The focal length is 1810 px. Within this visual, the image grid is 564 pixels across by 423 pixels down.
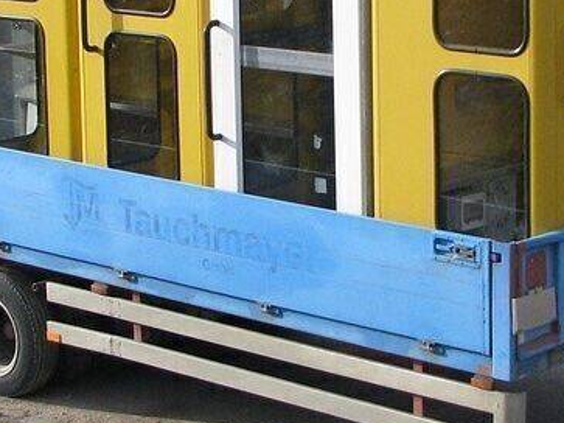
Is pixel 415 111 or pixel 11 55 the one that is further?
pixel 11 55

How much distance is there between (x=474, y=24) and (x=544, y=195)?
752 millimetres

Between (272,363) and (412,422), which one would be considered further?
(272,363)

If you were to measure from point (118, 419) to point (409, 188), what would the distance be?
2.34 meters

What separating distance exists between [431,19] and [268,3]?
1.06m

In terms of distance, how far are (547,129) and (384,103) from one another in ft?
2.82

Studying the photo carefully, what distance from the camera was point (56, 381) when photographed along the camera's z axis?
9.59 metres

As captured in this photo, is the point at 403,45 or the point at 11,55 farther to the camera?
the point at 11,55

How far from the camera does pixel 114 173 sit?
8.52 m

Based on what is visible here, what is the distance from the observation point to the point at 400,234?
7.33 m

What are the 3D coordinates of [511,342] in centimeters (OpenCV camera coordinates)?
(89, 51, 707)

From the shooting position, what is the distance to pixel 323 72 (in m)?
8.13

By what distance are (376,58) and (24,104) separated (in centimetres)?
249

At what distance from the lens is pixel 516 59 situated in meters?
7.20

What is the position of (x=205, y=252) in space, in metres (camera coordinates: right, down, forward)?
(-0.34, 0.19, 8.19)

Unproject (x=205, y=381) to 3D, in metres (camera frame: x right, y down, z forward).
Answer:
(-0.38, 0.85, 9.07)

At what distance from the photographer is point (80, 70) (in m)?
9.15

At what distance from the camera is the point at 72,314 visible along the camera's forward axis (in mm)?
9368

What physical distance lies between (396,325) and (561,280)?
0.71 m

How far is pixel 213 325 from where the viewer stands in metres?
8.34

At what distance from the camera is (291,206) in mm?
7744
